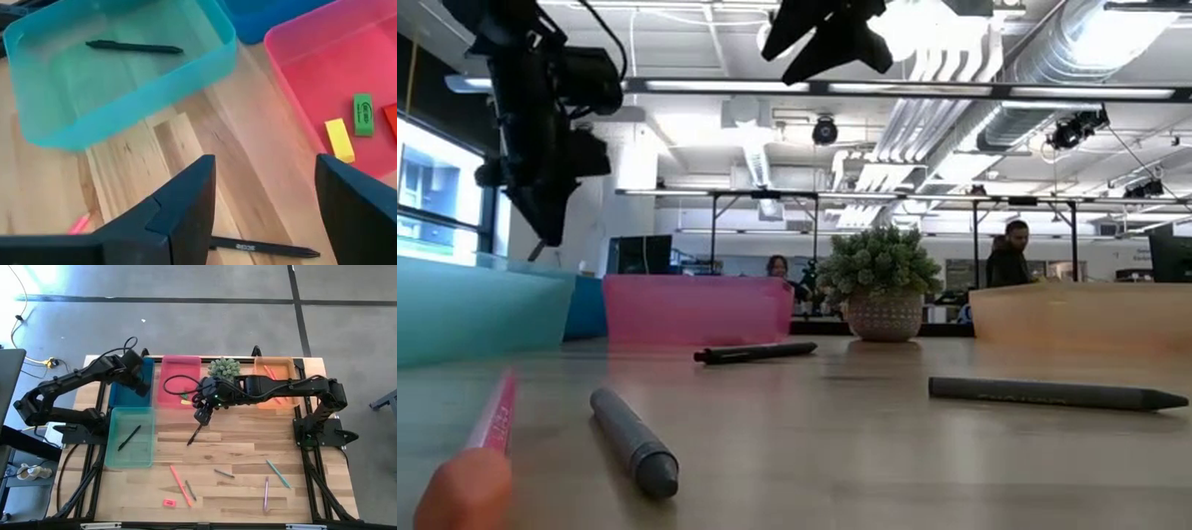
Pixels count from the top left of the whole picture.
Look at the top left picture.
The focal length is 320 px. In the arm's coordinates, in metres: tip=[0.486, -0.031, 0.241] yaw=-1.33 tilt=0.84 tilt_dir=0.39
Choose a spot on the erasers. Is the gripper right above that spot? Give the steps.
Erasers: at (367, 124)
Spot straight below the gripper: (290, 238)
Error right in the picture ≈ 0.092 m
Error up in the picture ≈ 0.114 m
Picture right, in the arm's axes = (cos(yaw), sin(yaw)) = (cos(-1.33), sin(-1.33)) = (0.238, -0.971)
Picture up, in the arm's axes = (-sin(yaw), cos(yaw)) = (0.971, 0.238)
Move = error right × picture right + error up × picture up = 0.092 × (0.238, -0.971) + 0.114 × (0.971, 0.238) = (0.133, -0.062) m
Target = tip + move = (0.486, -0.031) + (0.133, -0.062) = (0.619, -0.093) m
Distance to move = √(0.133² + (-0.062)²) = 0.147 m
Lined up (within 0.02 m)? 0.147 ≥ 0.02, so no
